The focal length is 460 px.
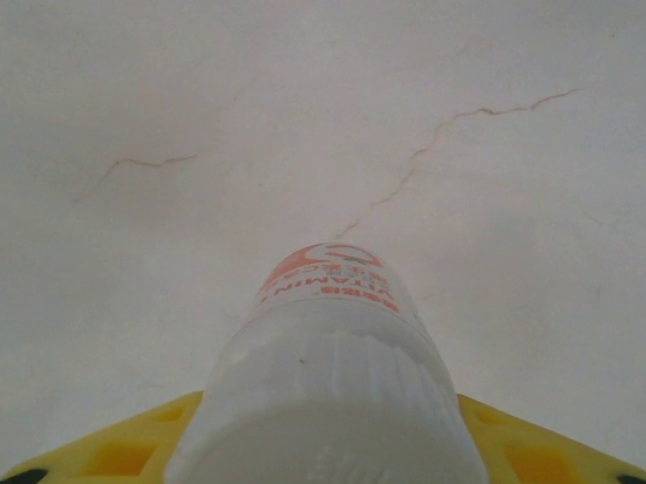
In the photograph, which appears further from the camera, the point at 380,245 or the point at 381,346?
the point at 380,245

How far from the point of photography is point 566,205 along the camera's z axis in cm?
23.6

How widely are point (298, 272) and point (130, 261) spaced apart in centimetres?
27.7

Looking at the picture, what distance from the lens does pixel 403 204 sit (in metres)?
0.265

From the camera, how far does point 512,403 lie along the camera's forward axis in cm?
24.6

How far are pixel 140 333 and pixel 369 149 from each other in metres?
0.211

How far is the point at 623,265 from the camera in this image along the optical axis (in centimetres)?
22.7

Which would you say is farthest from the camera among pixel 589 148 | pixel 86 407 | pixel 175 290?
pixel 86 407

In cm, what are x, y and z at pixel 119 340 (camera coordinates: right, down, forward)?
(-15.3, 7.4, 34.1)

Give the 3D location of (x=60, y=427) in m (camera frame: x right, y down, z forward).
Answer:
(-0.212, 0.150, 0.364)

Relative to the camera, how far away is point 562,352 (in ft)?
0.779

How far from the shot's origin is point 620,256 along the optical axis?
0.228m

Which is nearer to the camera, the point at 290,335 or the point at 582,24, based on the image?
the point at 290,335

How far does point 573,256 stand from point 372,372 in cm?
21.8

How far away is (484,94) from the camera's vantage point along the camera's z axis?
9.80 inches

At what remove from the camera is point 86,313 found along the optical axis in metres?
0.352

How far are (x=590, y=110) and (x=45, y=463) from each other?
0.261 meters

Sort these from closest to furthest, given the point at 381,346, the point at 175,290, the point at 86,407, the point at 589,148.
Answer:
1. the point at 381,346
2. the point at 589,148
3. the point at 175,290
4. the point at 86,407

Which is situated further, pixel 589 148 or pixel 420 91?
pixel 420 91

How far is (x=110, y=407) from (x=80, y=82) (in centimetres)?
24.8

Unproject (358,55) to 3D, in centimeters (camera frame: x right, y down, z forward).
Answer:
(2.1, -10.9, 27.3)

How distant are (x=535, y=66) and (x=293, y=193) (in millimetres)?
151

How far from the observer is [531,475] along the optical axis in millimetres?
65
